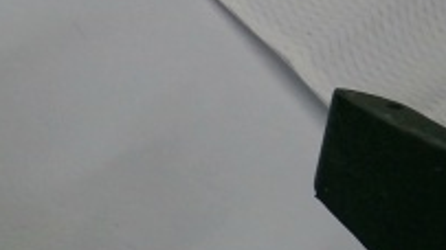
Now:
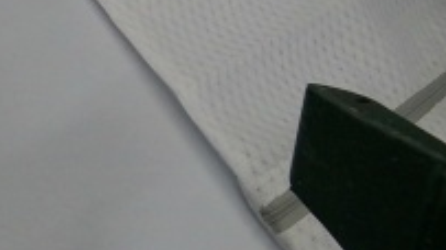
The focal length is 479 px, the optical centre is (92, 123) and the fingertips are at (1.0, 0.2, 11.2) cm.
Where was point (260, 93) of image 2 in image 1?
[373, 61]
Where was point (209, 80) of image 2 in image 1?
[321, 48]
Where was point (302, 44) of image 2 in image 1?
[411, 13]
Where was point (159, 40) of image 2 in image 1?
[264, 13]
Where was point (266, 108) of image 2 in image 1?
[382, 75]
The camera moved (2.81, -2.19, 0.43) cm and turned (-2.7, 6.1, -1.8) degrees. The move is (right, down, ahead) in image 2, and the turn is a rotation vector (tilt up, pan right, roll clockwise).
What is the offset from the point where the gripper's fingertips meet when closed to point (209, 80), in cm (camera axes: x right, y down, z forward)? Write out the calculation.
Same point in image 1: (321, 48)
Lens distortion: small
Corrected for the turn = (321, 48) rotated by (2.7, -6.1, 1.8) degrees = (265, 35)
Shift in x = 265 − 209 = 56 px
Pixels from centre = 265 − 92 = 173 px
Depth = (focal length × move right − pixels from centre × move ahead) ÷ shift = (479 × 2.81 − 173 × 0.43) ÷ 56 = (1345.99 − 74.39) ÷ 56 = 1271.6 ÷ 56 = 22.7 cm
Right of the camera = (x − centre x) × depth ÷ focal length = (209 − 92) × 22.7 ÷ 479 = 5.5 cm
Down from the camera = (y − centre y) × depth ÷ focal length = (80 − 123) × 22.7 ÷ 479 = -2.0 cm
Offset = (right, down, depth) − fingertips = (5.5, -2.0, 22.7) − (1.0, 0.2, 11.2) = (4.5, -2.2, 11.5) cm
Between the fingers? no
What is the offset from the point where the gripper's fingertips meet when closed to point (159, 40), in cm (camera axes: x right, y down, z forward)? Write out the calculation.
Same point in image 1: (264, 13)
Lens distortion: small
Corrected for the turn = (264, 13) rotated by (2.7, -6.1, 1.8) degrees = (214, -3)
Shift in x = 214 − 159 = 55 px
Pixels from centre = 214 − 92 = 122 px
Depth = (focal length × move right − pixels from centre × move ahead) ÷ shift = (479 × 2.81 − 122 × 0.43) ÷ 55 = (1345.99 − 52.46) ÷ 55 = 1293.53 ÷ 55 = 23.5 cm
Right of the camera = (x − centre x) × depth ÷ focal length = (159 − 92) × 23.5 ÷ 479 = 3.3 cm
Down from the camera = (y − centre y) × depth ÷ focal length = (40 − 123) × 23.5 ÷ 479 = -4.1 cm
Offset = (right, down, depth) − fingertips = (3.3, -4.1, 23.5) − (1.0, 0.2, 11.2) = (2.3, -4.3, 12.3) cm
Between the fingers? no
